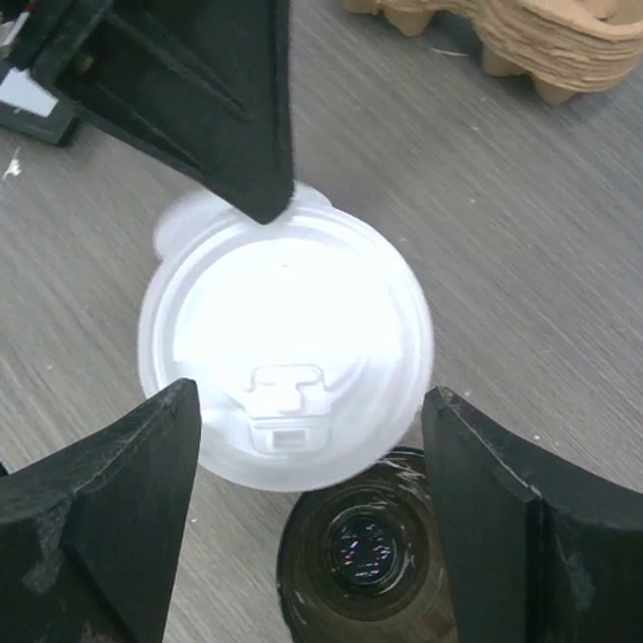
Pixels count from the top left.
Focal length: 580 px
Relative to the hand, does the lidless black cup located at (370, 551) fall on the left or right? Confirmed: right.
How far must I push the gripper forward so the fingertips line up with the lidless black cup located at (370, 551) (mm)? Roughly 20 mm ahead of the tips.
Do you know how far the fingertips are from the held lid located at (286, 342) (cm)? It's 3.9 cm.
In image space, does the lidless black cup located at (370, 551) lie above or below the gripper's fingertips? In the camera image, the lidless black cup located at (370, 551) is below the gripper's fingertips.
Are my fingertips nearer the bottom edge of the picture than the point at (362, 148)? Yes.
